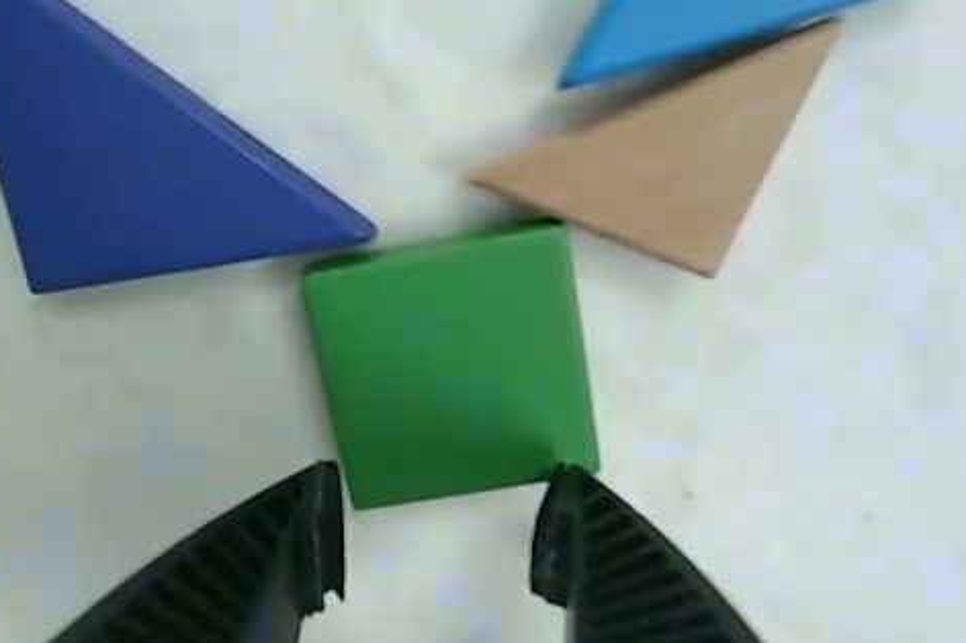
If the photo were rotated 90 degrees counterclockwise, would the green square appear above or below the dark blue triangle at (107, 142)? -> above
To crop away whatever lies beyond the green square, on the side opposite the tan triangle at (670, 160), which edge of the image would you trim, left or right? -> left
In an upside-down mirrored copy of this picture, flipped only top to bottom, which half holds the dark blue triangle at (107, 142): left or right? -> left
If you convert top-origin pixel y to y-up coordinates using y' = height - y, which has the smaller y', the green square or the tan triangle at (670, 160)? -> the green square
